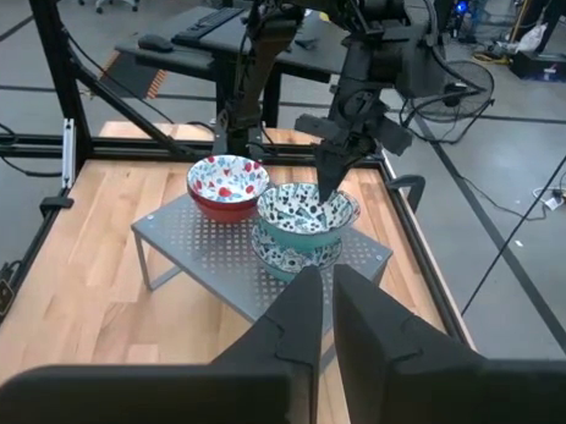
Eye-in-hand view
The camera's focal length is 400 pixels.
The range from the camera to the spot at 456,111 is 281 centimetres.
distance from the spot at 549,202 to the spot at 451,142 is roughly 75 centimetres
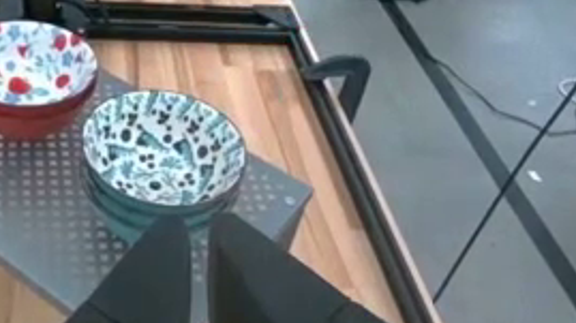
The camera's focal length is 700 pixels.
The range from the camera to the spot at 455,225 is 209 centimetres.
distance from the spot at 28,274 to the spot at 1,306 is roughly 16 centimetres
